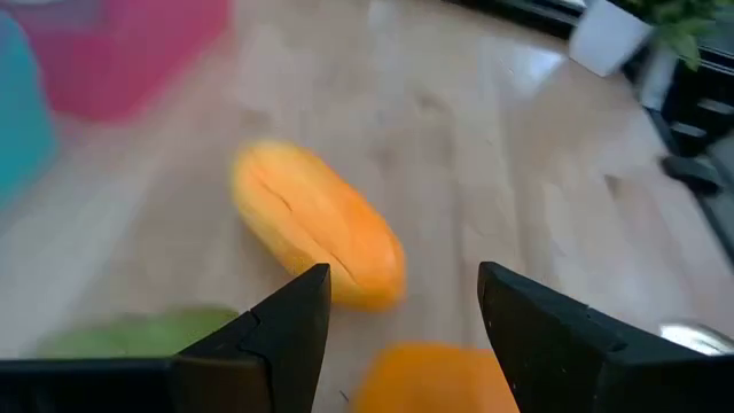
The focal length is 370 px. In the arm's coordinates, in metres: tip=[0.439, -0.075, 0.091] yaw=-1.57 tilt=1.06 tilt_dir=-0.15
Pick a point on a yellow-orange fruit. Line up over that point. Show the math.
Yellow-orange fruit: pixel (314, 221)
Where the gripper would land: (341, 368)
Offset right in the picture ~ -0.025 m
Offset up in the picture ~ 0.043 m
Picture right, in the arm's axes = (cos(yaw), sin(yaw)) = (cos(-1.57), sin(-1.57)) = (0.001, -1.000)
Picture up, in the arm's axes = (-sin(yaw), cos(yaw)) = (1.000, 0.001)
Move = offset right * picture right + offset up * picture up = -0.025 * (0.001, -1.000) + 0.043 * (1.000, 0.001) = (0.043, 0.025) m
Goal = tip + move = (0.439, -0.075) + (0.043, 0.025) = (0.482, -0.050) m
Length of the move = sqrt(0.043**2 + 0.025**2) = 0.050 m
Lined up to begin with (within 0.02 m)? 0.050 >= 0.02, so no
